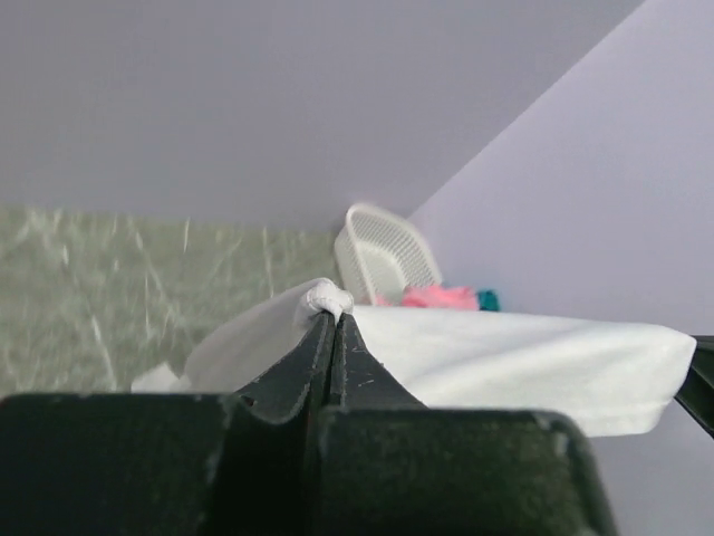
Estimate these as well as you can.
<question>If I'm looking through this camera, how far away is the surface at <322, 19> in centimeters? A rough figure will do.</question>
<answer>51 cm</answer>
<question>I'd like the distance from the camera to the surface at <540, 115>. Answer in centimeters. A rough figure will do.</question>
<answer>82 cm</answer>
<question>what is distance of the surface at <617, 276> to the camera
Answer in centimeters. A rough figure will do.</question>
<answer>73 cm</answer>
<question>Estimate the distance that separates the surface at <286, 214> and the surface at <617, 276>. Answer in centimeters. A rough figure will do.</question>
<answer>59 cm</answer>
<question>Need to know if the surface at <286, 214> is further from the camera than the surface at <609, 405>. Yes or no?</question>
<answer>yes</answer>
